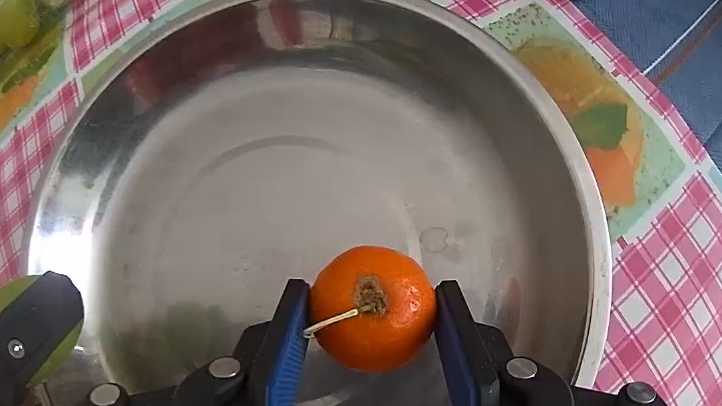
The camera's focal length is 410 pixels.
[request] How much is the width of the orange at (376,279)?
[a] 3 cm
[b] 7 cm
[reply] [a]
